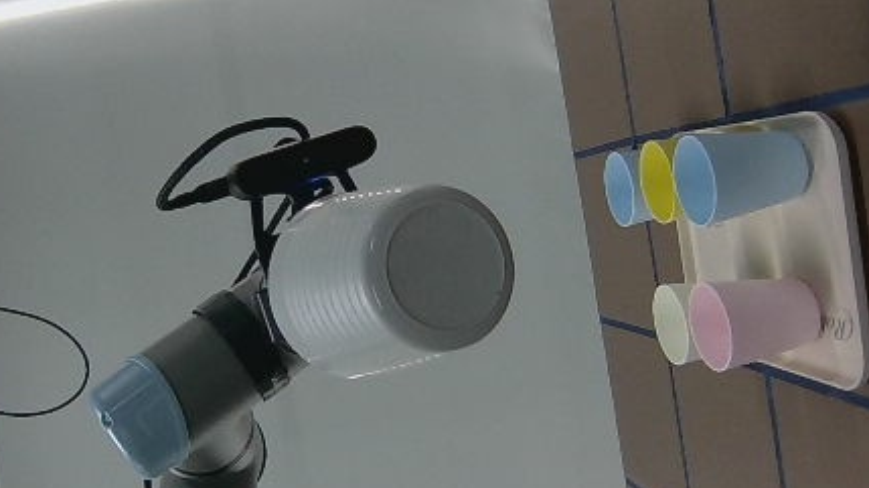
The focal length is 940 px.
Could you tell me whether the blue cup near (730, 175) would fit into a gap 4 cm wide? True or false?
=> False.
